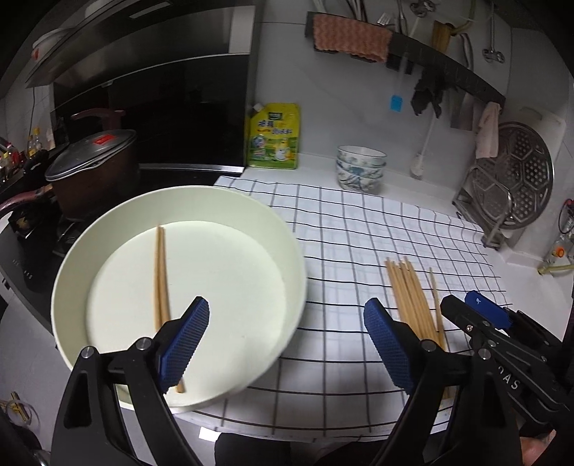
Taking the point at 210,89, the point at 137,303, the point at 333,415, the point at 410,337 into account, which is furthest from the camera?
the point at 210,89

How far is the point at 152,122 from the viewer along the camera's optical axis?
0.44m

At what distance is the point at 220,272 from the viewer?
256mm

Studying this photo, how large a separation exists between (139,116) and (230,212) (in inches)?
17.81

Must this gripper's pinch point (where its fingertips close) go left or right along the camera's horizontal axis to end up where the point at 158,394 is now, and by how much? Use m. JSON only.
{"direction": "left", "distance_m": 0.039}

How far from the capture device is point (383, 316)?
93 mm

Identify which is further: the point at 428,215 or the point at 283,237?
the point at 428,215

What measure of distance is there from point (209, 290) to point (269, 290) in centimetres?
6.9

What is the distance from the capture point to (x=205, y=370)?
0.547 ft

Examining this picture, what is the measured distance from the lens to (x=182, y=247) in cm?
27.7

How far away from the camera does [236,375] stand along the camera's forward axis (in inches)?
6.65

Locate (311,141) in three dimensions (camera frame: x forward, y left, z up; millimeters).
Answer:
(537, -66, 261)

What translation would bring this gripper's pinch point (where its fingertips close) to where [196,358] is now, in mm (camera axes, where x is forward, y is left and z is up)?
(44, 85, -77)

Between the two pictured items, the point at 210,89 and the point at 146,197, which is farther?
the point at 210,89

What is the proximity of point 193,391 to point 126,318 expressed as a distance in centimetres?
11.3

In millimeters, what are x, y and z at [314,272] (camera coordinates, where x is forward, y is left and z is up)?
(304, -39, -45)

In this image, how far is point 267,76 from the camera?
434 mm

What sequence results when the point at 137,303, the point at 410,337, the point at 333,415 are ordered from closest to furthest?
1. the point at 410,337
2. the point at 333,415
3. the point at 137,303

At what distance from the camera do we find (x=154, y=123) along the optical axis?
44.2cm

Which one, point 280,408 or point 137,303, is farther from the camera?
point 137,303

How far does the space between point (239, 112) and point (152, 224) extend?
12.42 inches

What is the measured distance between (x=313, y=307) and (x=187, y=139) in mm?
493

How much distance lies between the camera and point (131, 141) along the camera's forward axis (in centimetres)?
26.2

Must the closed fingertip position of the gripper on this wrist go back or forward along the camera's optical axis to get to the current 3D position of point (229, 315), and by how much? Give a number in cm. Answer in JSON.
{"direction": "forward", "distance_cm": 8.6}

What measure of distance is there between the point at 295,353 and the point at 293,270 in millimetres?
91

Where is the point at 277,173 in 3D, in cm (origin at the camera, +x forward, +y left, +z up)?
(53.1, 2.3, 16.7)

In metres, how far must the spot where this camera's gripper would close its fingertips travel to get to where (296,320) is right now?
0.04
